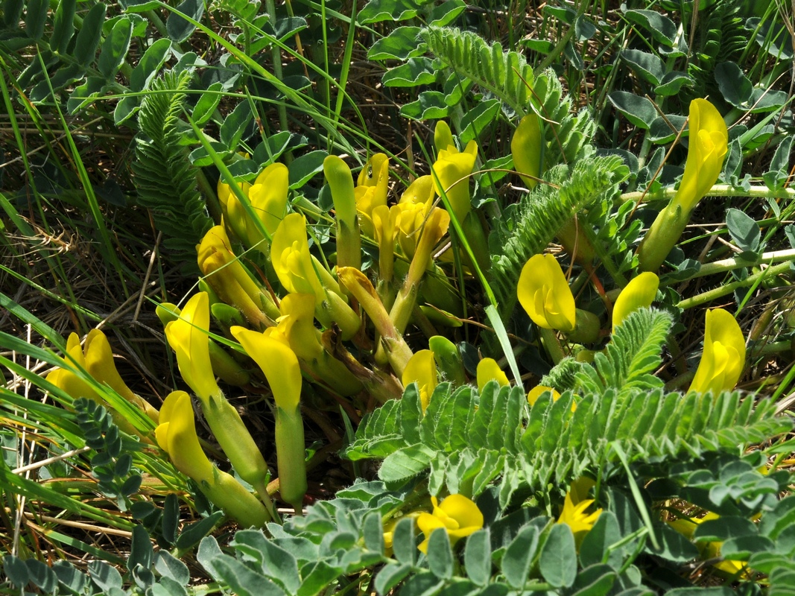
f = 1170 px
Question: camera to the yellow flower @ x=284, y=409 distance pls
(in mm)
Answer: 163 millimeters

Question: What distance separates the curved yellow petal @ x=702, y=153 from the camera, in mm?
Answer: 164 millimeters

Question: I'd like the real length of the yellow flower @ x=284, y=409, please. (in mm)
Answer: 25 millimeters

